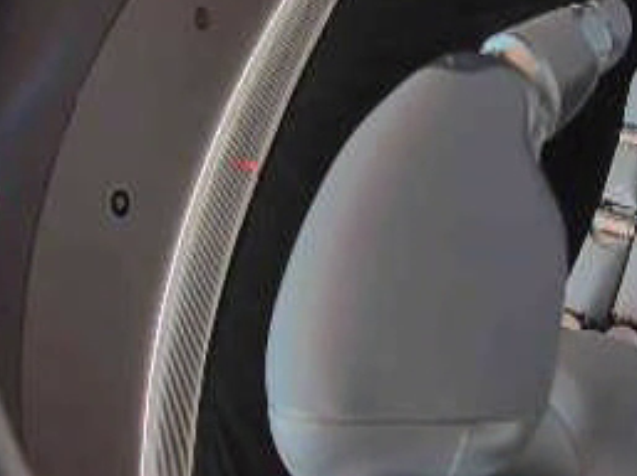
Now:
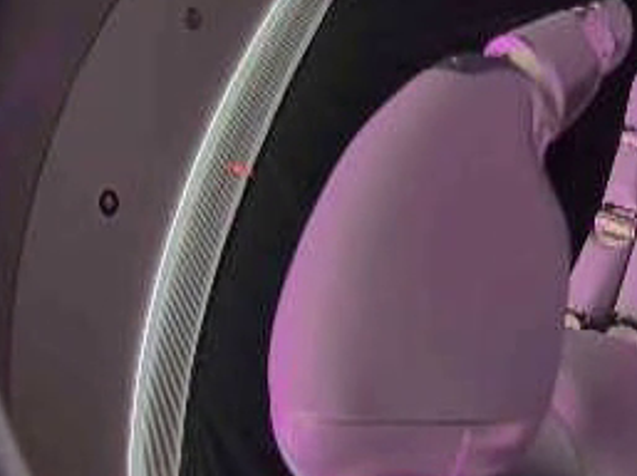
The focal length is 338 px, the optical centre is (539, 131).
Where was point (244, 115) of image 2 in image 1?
[252, 113]
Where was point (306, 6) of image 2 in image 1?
[312, 3]
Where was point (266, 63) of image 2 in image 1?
[274, 60]
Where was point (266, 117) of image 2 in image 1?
[275, 115]
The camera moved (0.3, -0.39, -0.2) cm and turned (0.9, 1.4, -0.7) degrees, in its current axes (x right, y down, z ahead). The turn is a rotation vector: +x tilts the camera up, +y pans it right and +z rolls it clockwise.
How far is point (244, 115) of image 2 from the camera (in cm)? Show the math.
In image 1: (252, 113)
Lens distortion: too large to triangulate
Estimated depth ≈ 103.0 cm
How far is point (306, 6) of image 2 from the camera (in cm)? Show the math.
In image 1: (312, 3)
Lens distortion: too large to triangulate
Estimated depth ≈ 132.4 cm
